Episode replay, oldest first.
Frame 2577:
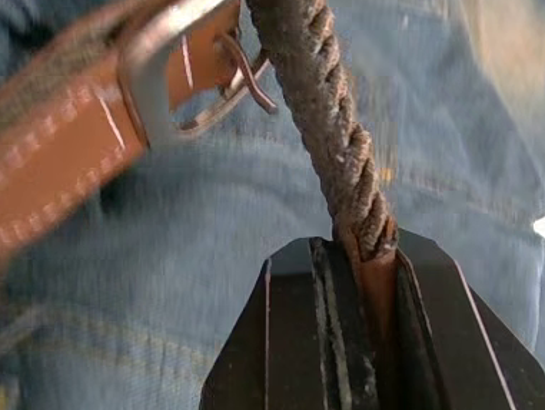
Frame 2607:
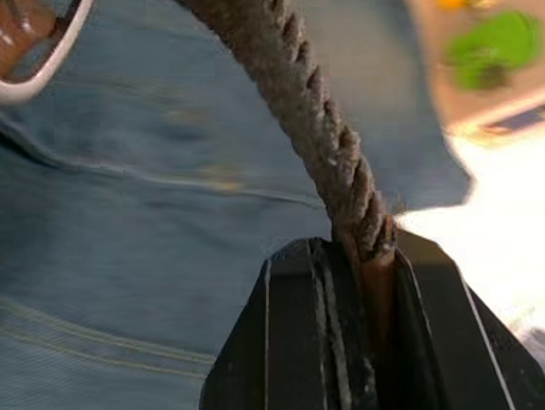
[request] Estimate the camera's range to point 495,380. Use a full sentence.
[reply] The range from the camera to point 495,380 is 5.9 cm.
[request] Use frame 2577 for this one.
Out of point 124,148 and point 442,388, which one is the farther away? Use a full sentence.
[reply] Checking point 124,148 against point 442,388, the farther from the camera turns out to be point 124,148.
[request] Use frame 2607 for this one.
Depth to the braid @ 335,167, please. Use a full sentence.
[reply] Judging by eye, the braid @ 335,167 is 7.6 cm from the camera.
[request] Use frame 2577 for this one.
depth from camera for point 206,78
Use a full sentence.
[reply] Relative to the camera, point 206,78 sits at a depth of 12.1 cm.
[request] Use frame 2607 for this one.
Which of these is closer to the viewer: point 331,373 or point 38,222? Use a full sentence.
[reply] Comparing point 331,373 with point 38,222, the nearer to the camera is point 331,373.
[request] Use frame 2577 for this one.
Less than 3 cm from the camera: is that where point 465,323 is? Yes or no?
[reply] no
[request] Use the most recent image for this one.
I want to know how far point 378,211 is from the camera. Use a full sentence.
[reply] From the lens, point 378,211 is about 7.6 cm away.
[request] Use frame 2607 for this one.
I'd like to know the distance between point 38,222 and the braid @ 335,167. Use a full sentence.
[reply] The estimated distance from the braid @ 335,167 to point 38,222 is 13.8 cm.
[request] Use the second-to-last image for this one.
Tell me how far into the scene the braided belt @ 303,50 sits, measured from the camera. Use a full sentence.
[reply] The photo places the braided belt @ 303,50 at a depth of 7.7 cm.
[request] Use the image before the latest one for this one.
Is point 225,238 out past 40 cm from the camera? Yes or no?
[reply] no
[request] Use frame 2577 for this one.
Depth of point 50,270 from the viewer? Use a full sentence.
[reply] From where the picture was taken, point 50,270 is about 12.4 cm away.
